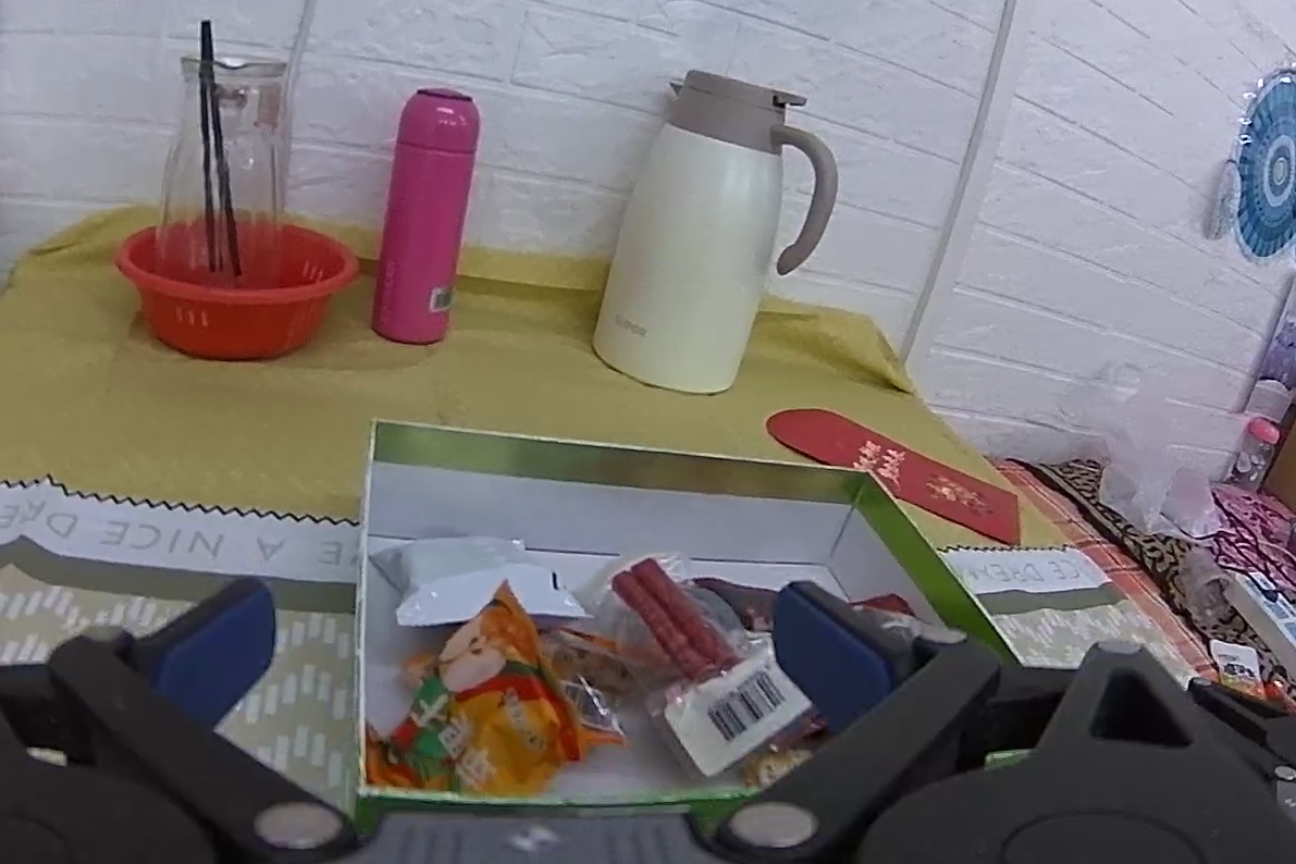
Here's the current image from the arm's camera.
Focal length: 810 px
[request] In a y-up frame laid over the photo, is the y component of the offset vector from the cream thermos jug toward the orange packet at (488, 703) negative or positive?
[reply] negative
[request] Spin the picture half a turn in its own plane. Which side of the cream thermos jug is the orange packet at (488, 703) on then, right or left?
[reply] right
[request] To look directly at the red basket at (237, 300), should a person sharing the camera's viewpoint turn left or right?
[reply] left
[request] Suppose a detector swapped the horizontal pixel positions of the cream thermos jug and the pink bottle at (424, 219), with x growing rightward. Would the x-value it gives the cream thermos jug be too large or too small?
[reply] too small
